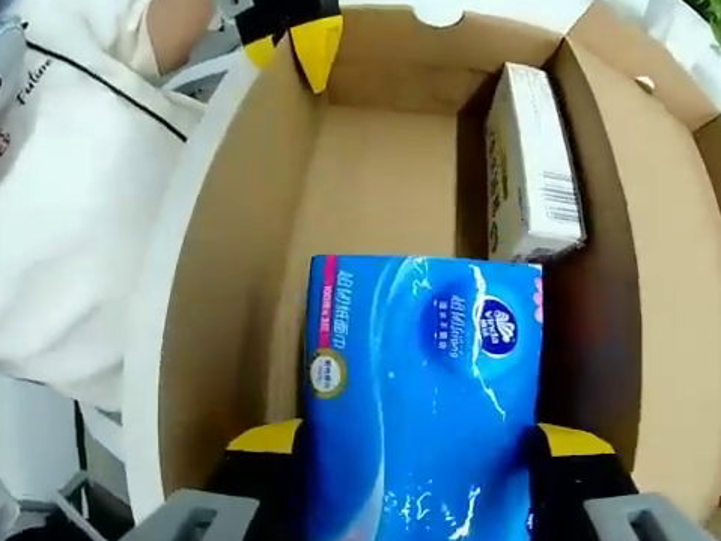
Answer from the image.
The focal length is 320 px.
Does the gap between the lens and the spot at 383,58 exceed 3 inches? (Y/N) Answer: Y
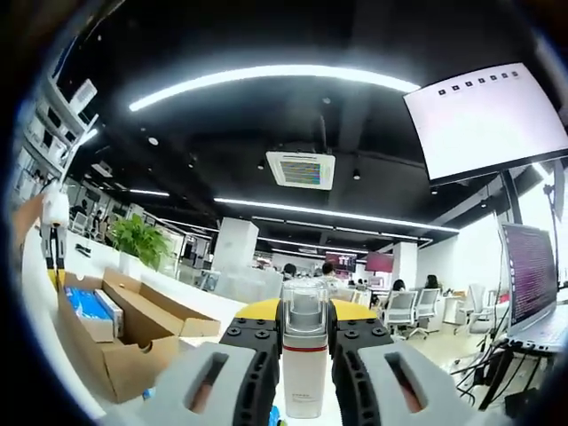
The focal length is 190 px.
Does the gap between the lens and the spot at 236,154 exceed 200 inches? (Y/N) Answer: N
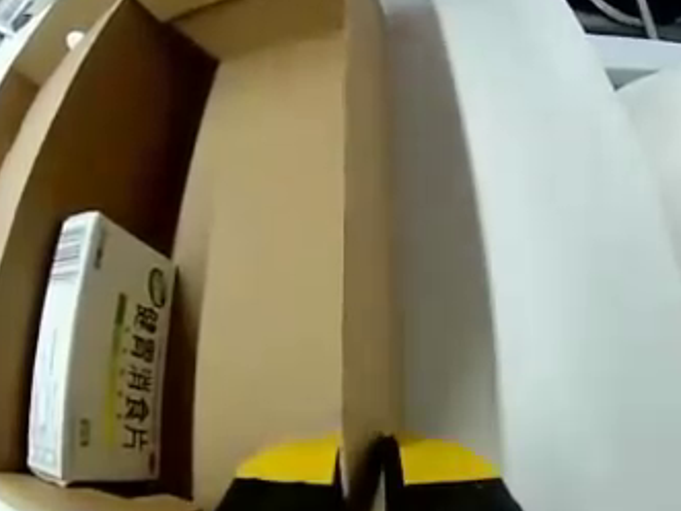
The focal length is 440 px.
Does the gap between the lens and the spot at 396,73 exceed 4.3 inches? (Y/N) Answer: Y
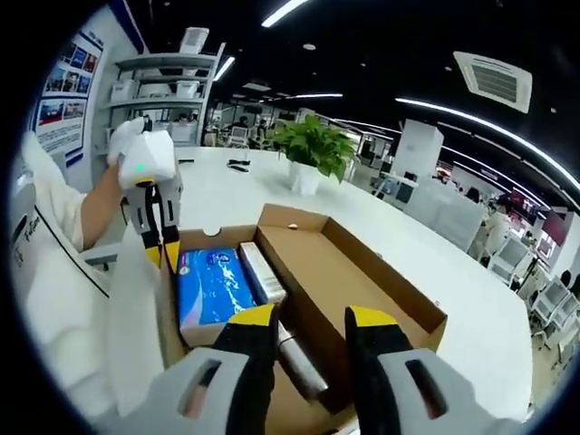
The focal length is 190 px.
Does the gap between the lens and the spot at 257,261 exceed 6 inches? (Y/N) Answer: Y
